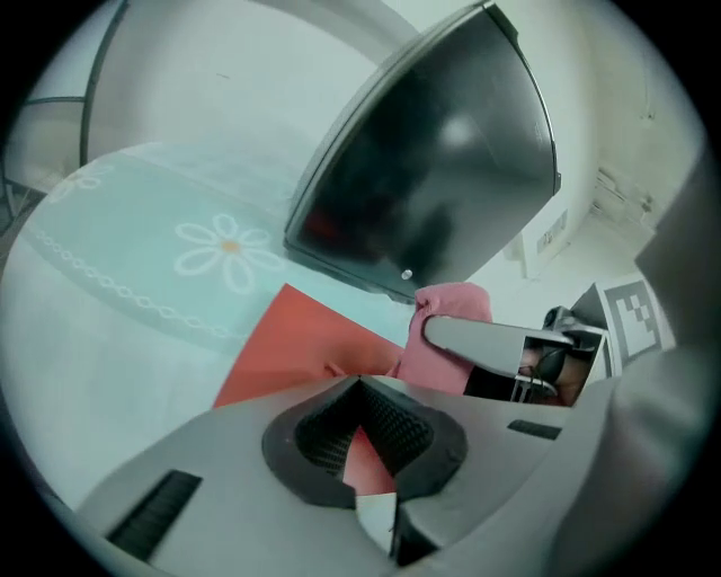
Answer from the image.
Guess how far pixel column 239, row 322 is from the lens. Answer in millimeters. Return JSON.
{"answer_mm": 147}

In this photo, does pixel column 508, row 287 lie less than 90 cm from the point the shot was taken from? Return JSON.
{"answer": false}

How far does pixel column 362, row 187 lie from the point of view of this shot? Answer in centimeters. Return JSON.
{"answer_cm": 18.7}

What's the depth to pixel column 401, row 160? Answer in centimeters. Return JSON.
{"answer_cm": 16.8}

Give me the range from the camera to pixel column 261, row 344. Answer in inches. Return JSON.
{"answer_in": 4.7}

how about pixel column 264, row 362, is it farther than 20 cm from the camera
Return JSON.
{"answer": false}

